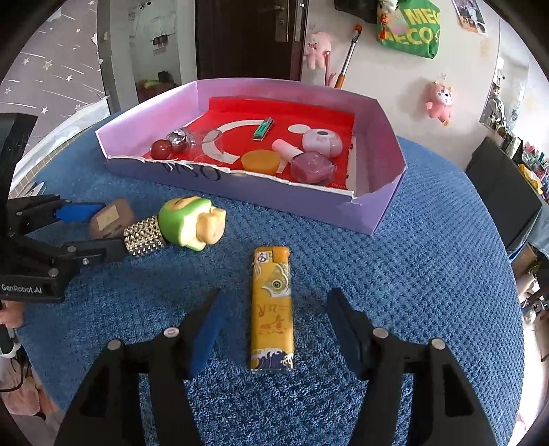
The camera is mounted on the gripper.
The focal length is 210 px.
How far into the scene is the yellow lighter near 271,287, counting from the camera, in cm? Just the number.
12.2
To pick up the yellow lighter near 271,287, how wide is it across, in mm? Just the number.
23
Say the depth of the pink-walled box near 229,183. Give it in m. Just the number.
0.159
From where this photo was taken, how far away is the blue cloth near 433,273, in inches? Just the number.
5.5
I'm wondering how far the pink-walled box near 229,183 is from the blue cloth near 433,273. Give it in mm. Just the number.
186
